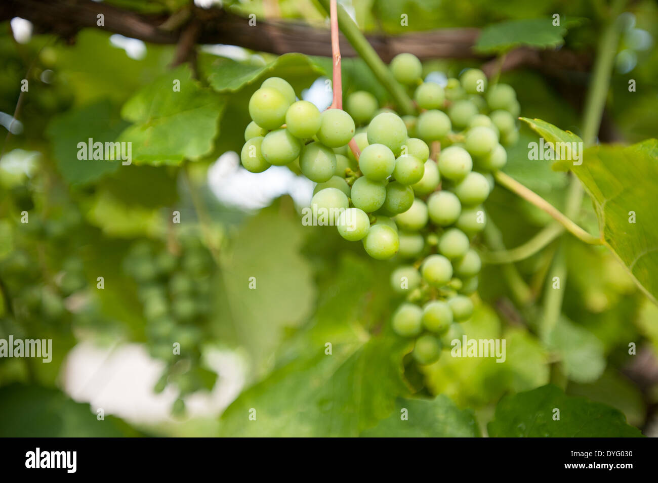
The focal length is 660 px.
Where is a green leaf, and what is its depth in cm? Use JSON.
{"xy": [568, 424], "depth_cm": 25.6}
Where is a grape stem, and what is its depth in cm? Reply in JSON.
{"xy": [546, 208], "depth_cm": 27.1}
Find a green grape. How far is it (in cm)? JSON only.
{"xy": [387, 131], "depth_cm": 21.8}
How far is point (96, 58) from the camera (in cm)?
37.1
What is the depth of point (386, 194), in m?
0.225
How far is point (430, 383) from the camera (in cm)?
34.1
